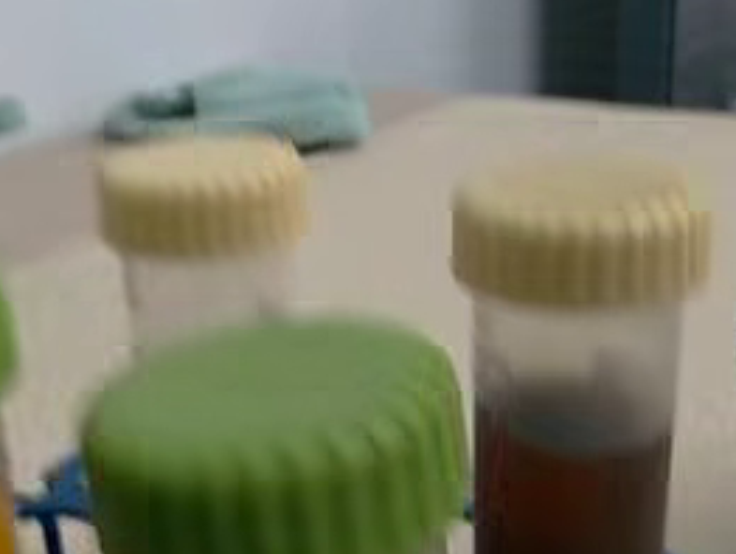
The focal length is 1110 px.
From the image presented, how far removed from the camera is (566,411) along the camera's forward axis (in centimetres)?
14.9

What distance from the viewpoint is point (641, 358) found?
5.74 inches

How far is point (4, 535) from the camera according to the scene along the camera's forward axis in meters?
0.129

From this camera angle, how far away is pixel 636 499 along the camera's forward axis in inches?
6.09

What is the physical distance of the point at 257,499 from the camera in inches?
3.29

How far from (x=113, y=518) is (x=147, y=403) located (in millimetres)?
10

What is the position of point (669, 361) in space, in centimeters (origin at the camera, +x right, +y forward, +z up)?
(3.9, 15.0, -1.1)

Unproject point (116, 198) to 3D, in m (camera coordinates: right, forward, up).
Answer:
(-0.040, 0.171, 0.012)

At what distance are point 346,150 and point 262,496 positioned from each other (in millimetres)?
633

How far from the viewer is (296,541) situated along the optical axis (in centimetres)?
8.5

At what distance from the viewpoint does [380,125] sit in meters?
0.765

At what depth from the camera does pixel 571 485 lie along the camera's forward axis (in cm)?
15.3

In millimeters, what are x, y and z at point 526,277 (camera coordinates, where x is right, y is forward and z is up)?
(20, 144, 0)

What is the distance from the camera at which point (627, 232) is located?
5.41 inches
